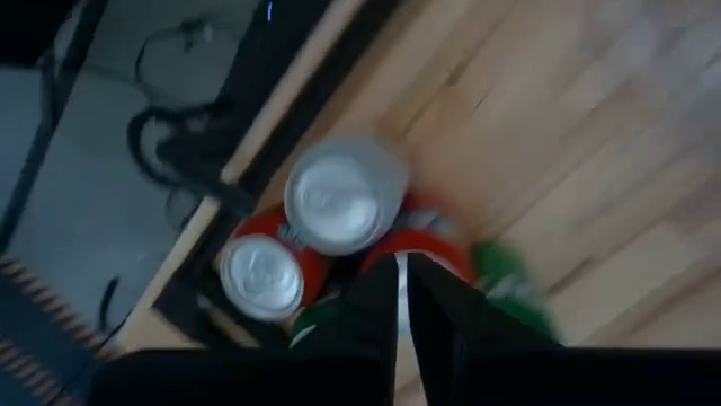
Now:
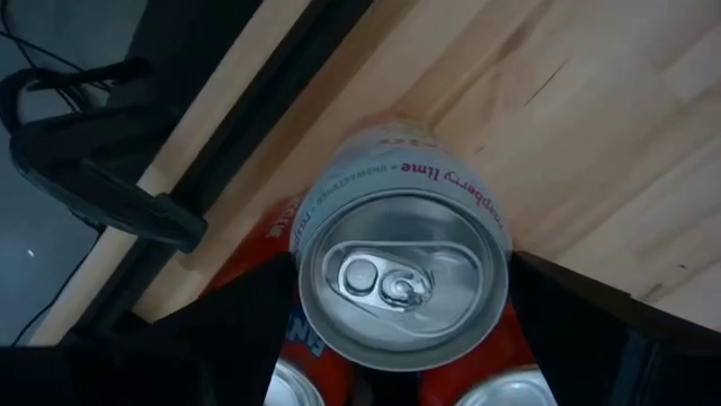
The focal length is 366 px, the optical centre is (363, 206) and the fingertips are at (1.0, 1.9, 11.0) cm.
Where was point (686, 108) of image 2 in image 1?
[583, 119]
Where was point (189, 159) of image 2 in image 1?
[250, 161]
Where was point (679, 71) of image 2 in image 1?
[575, 92]
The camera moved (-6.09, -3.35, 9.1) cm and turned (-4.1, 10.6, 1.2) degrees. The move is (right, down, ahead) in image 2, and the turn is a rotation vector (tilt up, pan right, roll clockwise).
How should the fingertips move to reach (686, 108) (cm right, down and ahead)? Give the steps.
Match in image 1: (583, 119)
Lens distortion: small
With the camera's turn undone = (583, 119) rotated by (4.1, -10.6, -1.2) degrees = (500, 96)
Disparity in x = 500 - 686 = -186 px
Pixels from centre = 500 - 363 = 137 px
Depth = (focal length * move right - pixels from centre * move ahead) / disparity = (366 * (-6.09) - 137 * 9.1) / (-186) = (-2228.94 - 1246.7) / (-186) = -3475.64 / (-186) = 18.7 cm
Right of the camera ≈ 16.8 cm
Down from the camera ≈ -5.1 cm
Offset = (right, down, depth) - fingertips = (16.8, -5.1, 18.7) - (1.0, 1.9, 11.0) = (15.8, -7.0, 7.7) cm
Between the fingers? no
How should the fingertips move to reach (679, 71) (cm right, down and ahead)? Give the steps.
Match in image 1: (575, 92)
Lens distortion: small
With the camera's turn undone = (575, 92) rotated by (4.1, -10.6, -1.2) degrees = (494, 70)
Disparity in x = 494 - 679 = -185 px
Pixels from centre = 494 - 363 = 131 px
Depth = (focal length * move right - pixels from centre * move ahead) / disparity = (366 * (-6.09) - 131 * 9.1) / (-185) = (-2228.94 - 1192.1) / (-185) = -3421.04 / (-185) = 18.5 cm
Right of the camera ≈ 16.2 cm
Down from the camera ≈ -6.9 cm
Offset = (right, down, depth) - fingertips = (16.2, -6.9, 18.5) - (1.0, 1.9, 11.0) = (15.2, -8.8, 7.5) cm
Between the fingers? no
